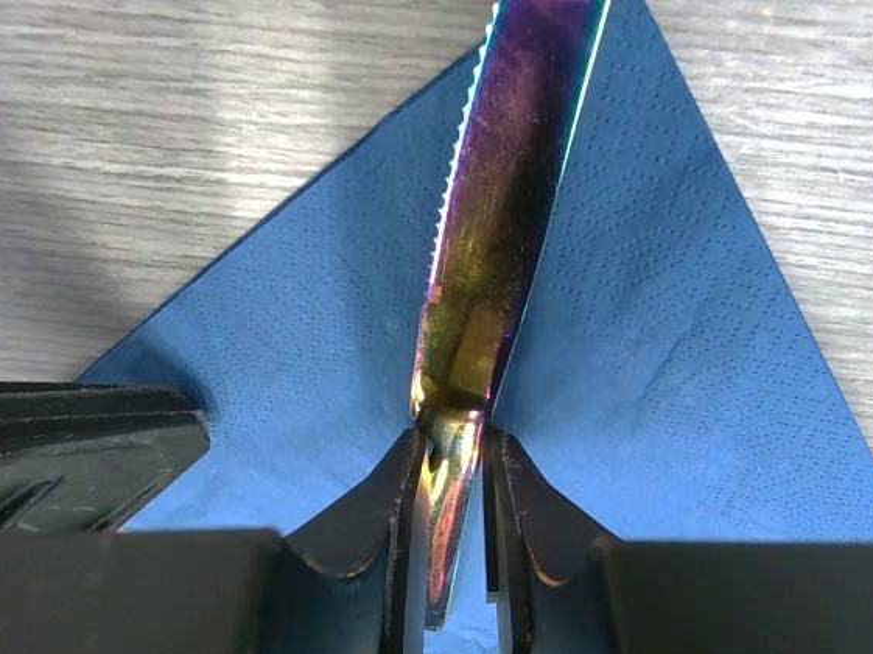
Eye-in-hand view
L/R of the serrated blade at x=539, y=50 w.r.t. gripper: right
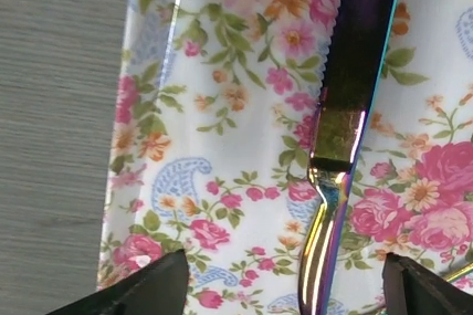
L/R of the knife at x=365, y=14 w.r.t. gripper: right
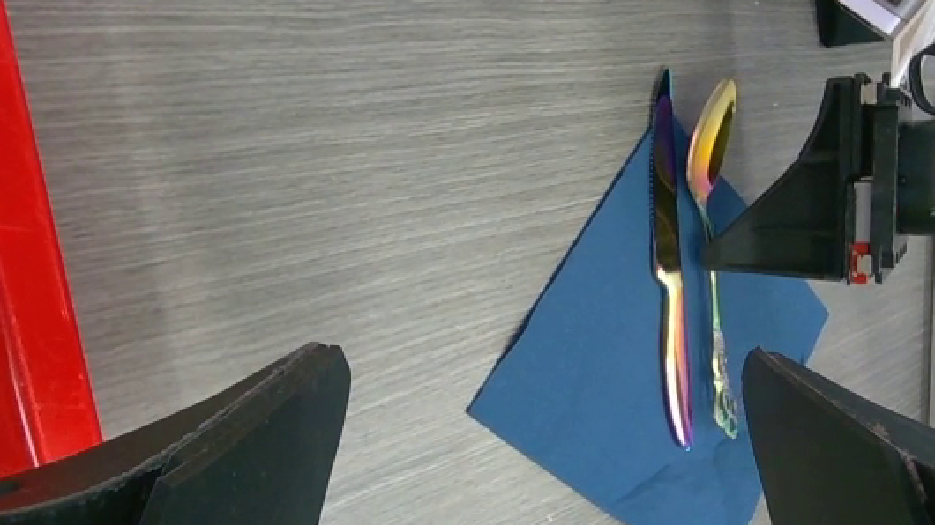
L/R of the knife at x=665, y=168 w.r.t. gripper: right
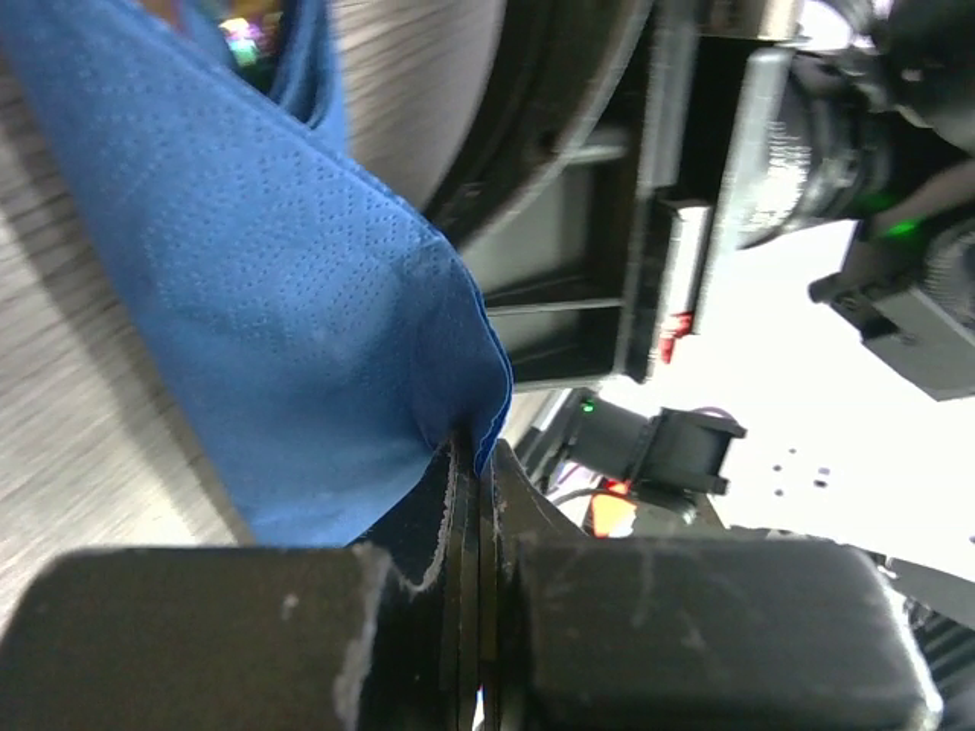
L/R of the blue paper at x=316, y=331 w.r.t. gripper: left
